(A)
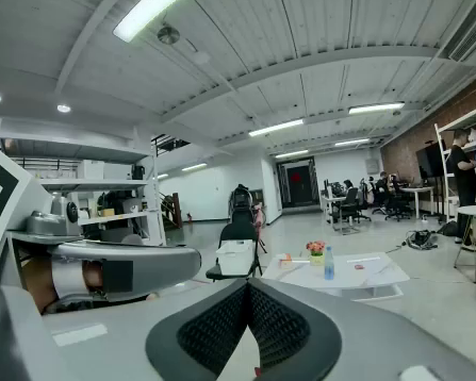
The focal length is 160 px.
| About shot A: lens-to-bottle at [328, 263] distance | 0.87m |
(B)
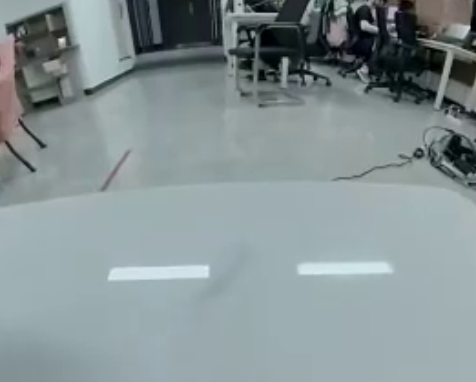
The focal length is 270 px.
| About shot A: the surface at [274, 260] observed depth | 1.36m |
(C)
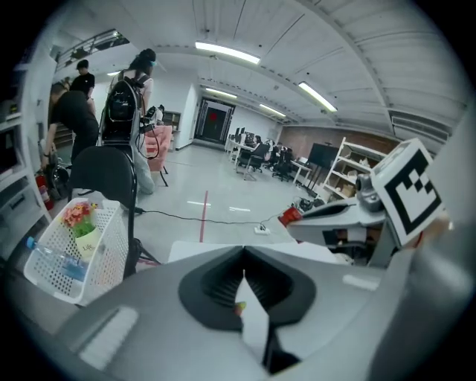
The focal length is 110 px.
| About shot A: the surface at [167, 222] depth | 5.38m |
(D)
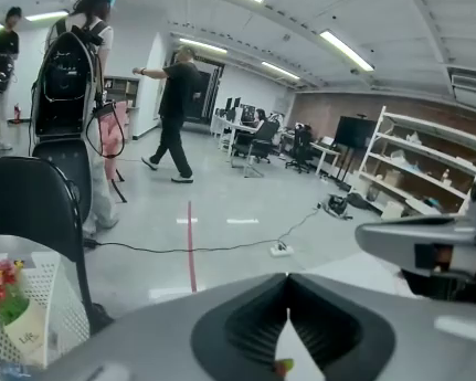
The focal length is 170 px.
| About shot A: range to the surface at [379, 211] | 4.21m |
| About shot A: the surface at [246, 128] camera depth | 4.18m |
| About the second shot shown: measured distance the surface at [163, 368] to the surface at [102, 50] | 5.04m |
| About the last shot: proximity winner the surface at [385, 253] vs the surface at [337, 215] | the surface at [385, 253] |
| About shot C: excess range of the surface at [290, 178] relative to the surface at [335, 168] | 1.65m |
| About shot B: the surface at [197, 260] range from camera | 0.20m |
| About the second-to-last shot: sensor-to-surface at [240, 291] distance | 0.33m |
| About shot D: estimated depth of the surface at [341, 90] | 3.72m |
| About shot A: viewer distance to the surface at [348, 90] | 2.50m |
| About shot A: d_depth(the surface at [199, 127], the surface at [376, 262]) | 2.86m |
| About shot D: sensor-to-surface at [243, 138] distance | 2.98m |
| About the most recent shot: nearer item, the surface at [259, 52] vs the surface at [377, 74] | the surface at [377, 74] |
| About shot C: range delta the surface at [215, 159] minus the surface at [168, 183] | 2.17m |
